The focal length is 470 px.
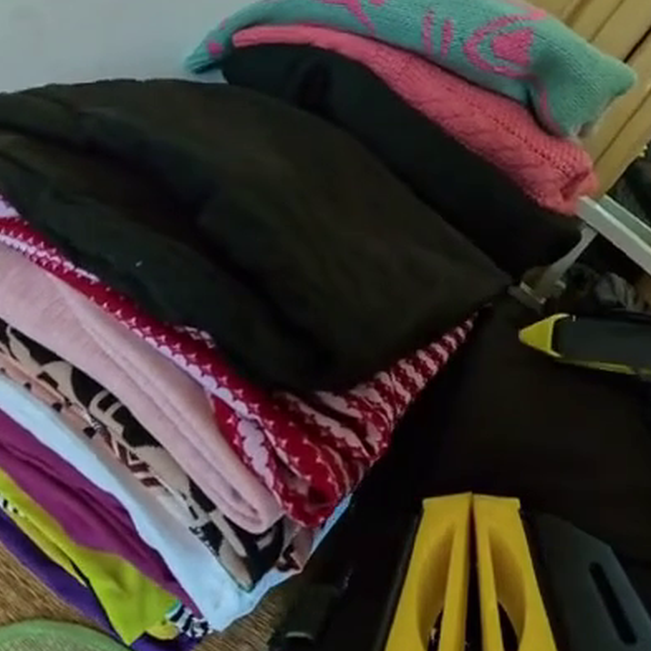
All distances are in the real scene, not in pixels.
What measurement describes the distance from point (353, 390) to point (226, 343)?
0.153 ft

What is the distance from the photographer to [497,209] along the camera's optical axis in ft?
1.155

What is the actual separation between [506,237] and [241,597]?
1.022 feet

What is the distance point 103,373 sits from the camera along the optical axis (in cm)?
12.6

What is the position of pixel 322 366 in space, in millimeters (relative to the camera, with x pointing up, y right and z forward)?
(-9, -1, 108)

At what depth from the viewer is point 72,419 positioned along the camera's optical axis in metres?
0.160

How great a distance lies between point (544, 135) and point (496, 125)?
0.123ft

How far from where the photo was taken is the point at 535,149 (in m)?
0.336

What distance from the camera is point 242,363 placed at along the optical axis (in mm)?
104

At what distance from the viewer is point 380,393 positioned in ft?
0.495

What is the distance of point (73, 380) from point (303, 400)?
7.3cm

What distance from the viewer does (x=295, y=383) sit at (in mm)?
104

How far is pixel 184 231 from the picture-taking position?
0.116 metres

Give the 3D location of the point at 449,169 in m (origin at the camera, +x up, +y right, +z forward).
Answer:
(0.123, 0.086, 0.358)

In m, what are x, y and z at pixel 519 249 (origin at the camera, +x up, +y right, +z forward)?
(0.067, 0.144, 0.355)

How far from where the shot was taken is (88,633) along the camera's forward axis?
21.7 centimetres

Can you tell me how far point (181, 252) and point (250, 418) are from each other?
0.137 feet
